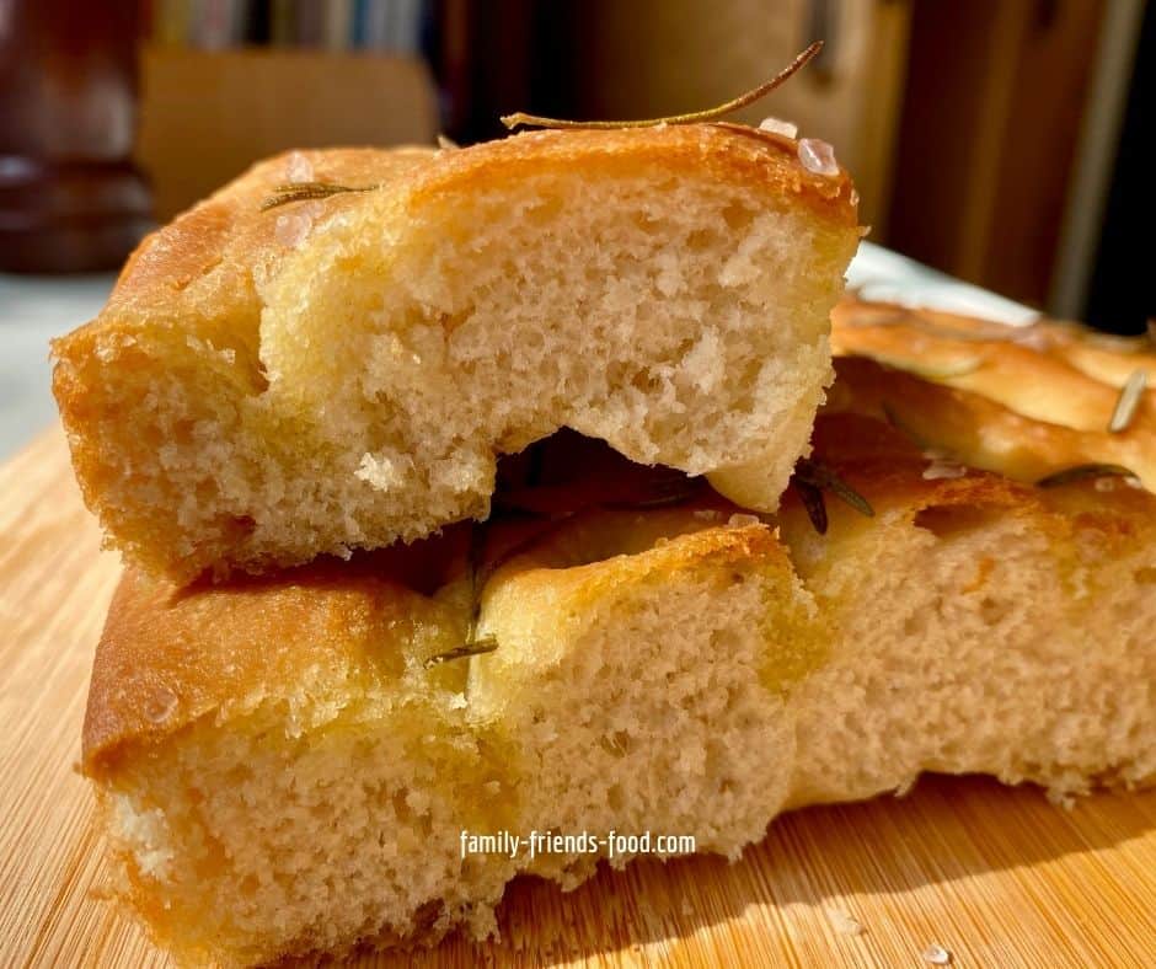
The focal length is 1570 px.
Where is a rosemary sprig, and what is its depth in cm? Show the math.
Position in the image: (672, 119)
Edges: (507, 127), (822, 48)
Size in pixels = sqrt((822 - 507)**2 + (127 - 48)**2) = 325 px
Real size ~ 2.9 cm
Depth = focal length * real size / size in pixels = 1570 * 2.9 / 325 = 14.0 cm
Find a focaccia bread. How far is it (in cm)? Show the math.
Position in the image: (454, 333)
Edges: (67, 419), (854, 247)
Size in pixels = sqrt((854 - 67)**2 + (419 - 247)**2) = 806 px
Real size ~ 7.0 cm
Depth = focal length * real size / size in pixels = 1570 * 7.0 / 806 = 13.6 cm
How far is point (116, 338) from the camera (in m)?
0.13
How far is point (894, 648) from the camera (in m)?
0.15
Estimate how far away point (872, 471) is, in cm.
15.3
